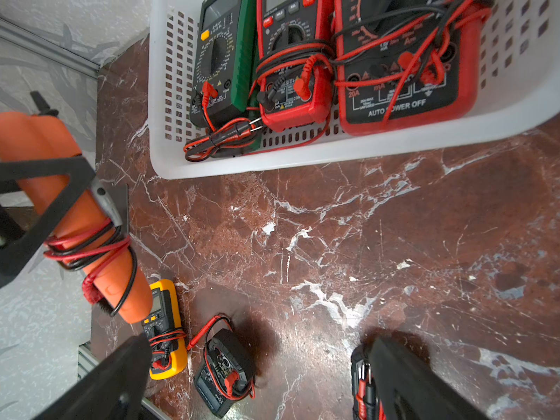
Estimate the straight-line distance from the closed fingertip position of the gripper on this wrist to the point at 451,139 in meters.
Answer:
0.145

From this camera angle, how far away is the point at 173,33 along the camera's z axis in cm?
29.5

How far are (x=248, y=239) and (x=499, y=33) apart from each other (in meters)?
0.294

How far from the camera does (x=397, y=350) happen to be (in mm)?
86

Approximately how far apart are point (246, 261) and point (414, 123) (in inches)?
9.89

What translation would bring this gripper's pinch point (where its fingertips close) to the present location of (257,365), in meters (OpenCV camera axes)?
(-0.025, 0.150, 0.231)

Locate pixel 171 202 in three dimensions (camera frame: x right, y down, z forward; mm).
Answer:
(-205, -13, 424)

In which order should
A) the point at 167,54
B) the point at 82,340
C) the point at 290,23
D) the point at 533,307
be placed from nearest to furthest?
1. the point at 533,307
2. the point at 290,23
3. the point at 167,54
4. the point at 82,340

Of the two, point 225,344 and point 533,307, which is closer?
point 533,307

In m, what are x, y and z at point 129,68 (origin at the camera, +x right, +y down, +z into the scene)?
(-0.345, -0.301, 0.508)

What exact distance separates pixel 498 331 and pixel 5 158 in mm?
381

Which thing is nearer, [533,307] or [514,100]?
[514,100]

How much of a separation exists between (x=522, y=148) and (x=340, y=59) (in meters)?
0.161

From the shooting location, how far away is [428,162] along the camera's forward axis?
239 millimetres

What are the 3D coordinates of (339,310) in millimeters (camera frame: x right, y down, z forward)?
(65, 107, 275)

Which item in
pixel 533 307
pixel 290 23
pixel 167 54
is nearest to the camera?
pixel 533 307

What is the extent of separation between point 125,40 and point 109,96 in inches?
5.05

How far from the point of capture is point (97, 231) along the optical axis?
0.167m

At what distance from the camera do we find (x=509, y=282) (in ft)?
0.692

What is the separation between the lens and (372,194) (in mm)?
261

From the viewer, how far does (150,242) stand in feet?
1.485

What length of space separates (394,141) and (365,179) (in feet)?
0.363

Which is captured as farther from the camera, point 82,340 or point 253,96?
point 82,340

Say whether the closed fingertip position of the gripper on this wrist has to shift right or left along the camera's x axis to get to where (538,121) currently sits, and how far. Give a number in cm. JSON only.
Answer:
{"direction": "right", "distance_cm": 13.3}

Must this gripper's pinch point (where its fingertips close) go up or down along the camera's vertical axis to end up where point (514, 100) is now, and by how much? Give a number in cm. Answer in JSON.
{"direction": "up", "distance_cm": 10.4}

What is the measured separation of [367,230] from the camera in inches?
10.34

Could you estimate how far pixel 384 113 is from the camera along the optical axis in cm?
18.5
